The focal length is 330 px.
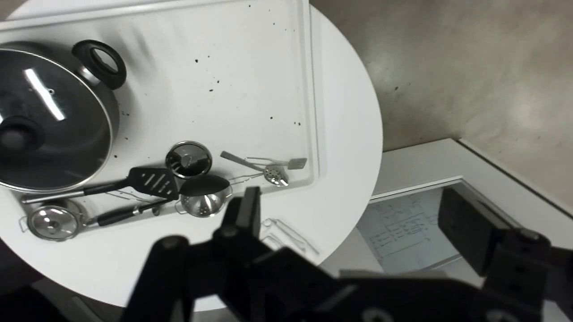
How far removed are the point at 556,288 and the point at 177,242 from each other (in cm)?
13.0

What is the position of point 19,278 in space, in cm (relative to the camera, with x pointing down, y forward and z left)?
(31.2, 87.6, 71.6)

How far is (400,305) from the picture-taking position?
0.09 meters

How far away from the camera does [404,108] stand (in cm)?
146.6

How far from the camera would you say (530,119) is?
5.409 feet

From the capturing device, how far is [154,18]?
0.59 meters

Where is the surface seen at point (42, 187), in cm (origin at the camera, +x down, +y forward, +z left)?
(4.7, 59.5, 44.5)

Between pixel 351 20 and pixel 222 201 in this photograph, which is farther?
pixel 351 20

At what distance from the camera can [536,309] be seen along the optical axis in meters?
0.08

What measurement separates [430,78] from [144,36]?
1.21 meters

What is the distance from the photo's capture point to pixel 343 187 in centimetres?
81.5

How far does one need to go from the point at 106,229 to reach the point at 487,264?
2.719ft

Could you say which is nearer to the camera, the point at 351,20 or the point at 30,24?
the point at 30,24

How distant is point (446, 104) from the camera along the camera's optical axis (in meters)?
1.50

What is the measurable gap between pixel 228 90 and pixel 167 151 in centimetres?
19.1

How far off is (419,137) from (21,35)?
1.47 m

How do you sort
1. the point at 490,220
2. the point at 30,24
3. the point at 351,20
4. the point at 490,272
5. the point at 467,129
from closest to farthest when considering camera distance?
1. the point at 490,272
2. the point at 490,220
3. the point at 30,24
4. the point at 351,20
5. the point at 467,129

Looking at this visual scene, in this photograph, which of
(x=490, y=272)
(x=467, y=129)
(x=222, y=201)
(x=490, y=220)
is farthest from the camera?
(x=467, y=129)

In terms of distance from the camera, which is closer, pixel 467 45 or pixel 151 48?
pixel 151 48

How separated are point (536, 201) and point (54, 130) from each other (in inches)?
53.50

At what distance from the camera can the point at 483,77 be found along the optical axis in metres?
1.47

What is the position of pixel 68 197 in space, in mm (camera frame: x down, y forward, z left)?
(76, 701, 468)

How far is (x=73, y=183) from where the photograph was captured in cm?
60.9
